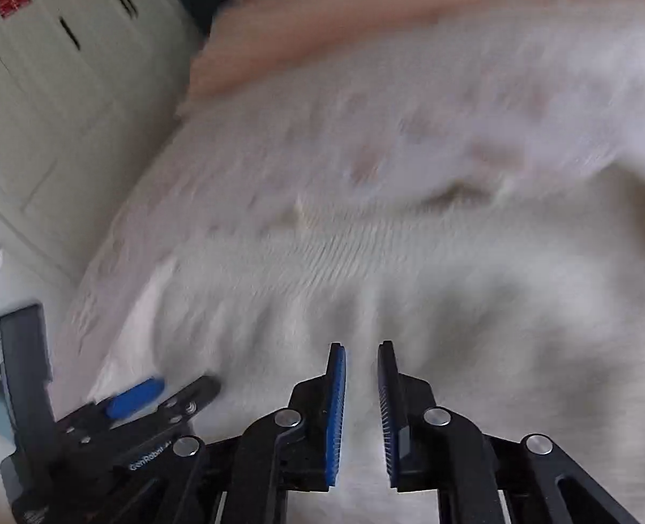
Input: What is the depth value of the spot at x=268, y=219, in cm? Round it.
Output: 33
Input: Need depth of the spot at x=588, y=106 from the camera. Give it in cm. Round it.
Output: 24
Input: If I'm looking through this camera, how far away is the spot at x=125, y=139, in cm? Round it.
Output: 132
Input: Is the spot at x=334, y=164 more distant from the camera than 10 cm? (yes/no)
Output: yes
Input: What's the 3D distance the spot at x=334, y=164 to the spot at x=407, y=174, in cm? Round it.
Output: 9
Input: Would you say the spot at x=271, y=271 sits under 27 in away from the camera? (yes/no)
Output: yes
